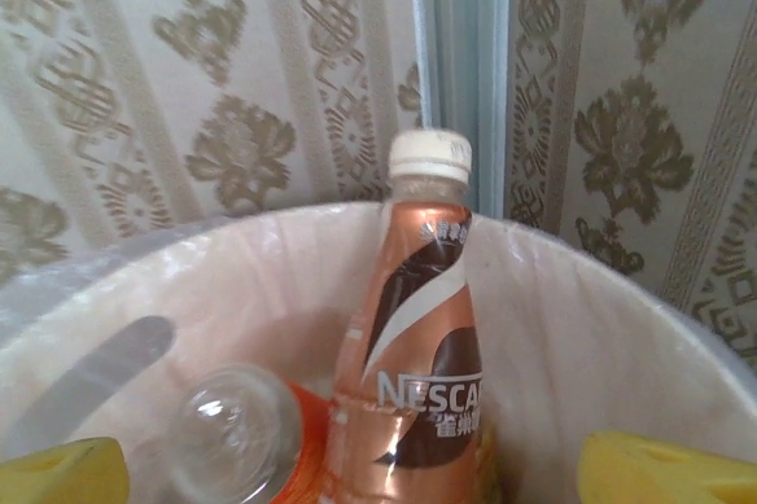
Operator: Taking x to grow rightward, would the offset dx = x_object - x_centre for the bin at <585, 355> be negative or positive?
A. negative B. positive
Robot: B.
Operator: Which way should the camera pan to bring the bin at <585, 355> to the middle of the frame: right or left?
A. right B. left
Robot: A.
